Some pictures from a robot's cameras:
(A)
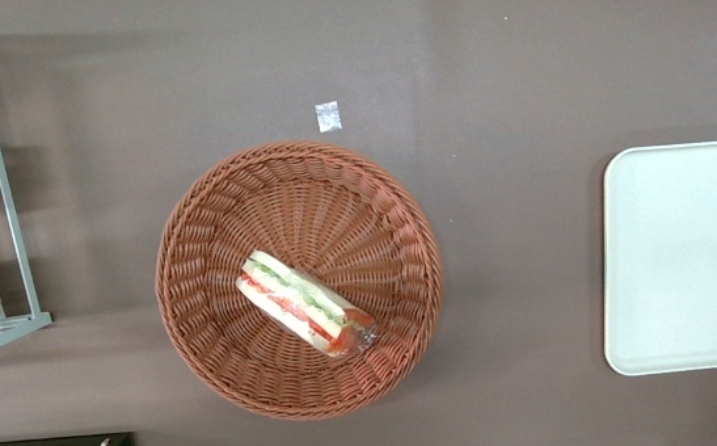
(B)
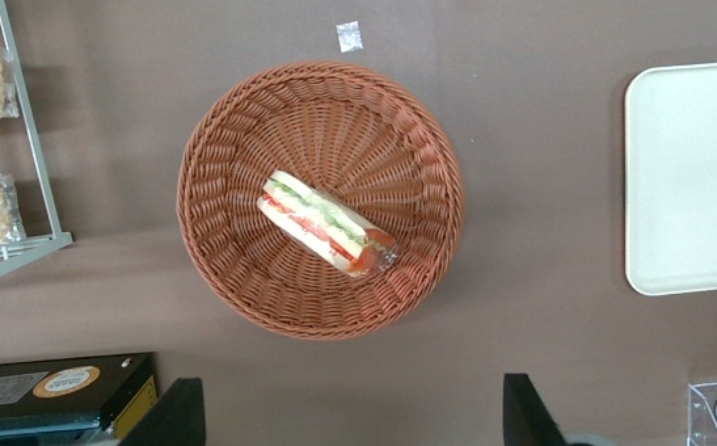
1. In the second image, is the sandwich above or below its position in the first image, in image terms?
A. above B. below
A
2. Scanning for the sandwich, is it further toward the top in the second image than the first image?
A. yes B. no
A
